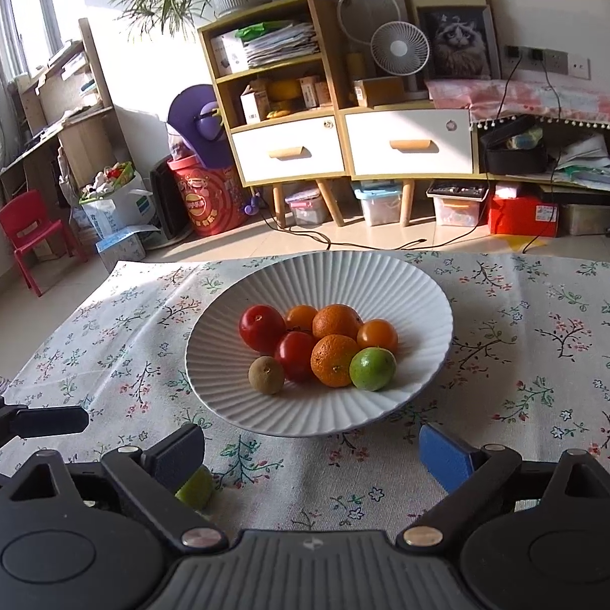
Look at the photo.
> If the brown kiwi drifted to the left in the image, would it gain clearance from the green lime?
Yes
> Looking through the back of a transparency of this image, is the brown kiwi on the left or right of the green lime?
Right
